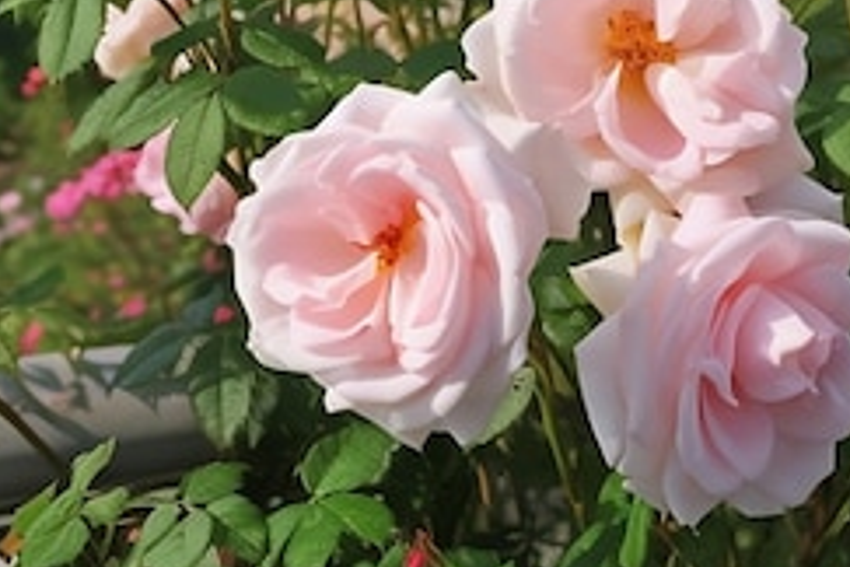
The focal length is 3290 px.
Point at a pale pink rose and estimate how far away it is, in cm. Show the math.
Location: (404, 253)
Opposite edges: (330, 407), (473, 99)
Size in the image = √((473 − 330)² + (407 − 99)²) = 340 px
Actual size ≈ 9.0 cm
Depth = focal length × actual size ÷ size in the image = 3290 × 9.0 ÷ 340 = 87.1 cm
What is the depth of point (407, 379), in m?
0.865
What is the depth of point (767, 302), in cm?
88.3
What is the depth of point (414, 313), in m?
0.861
